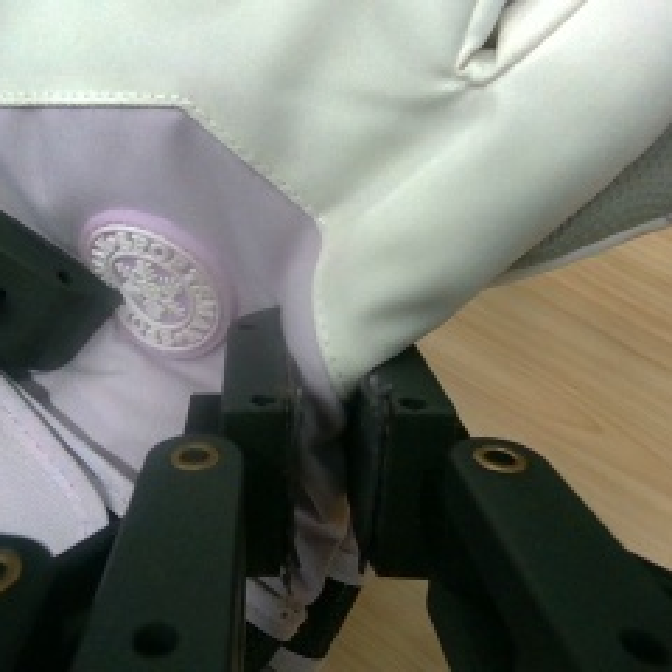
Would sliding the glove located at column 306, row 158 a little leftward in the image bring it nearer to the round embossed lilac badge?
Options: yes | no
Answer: yes
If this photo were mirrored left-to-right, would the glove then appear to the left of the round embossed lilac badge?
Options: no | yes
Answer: yes
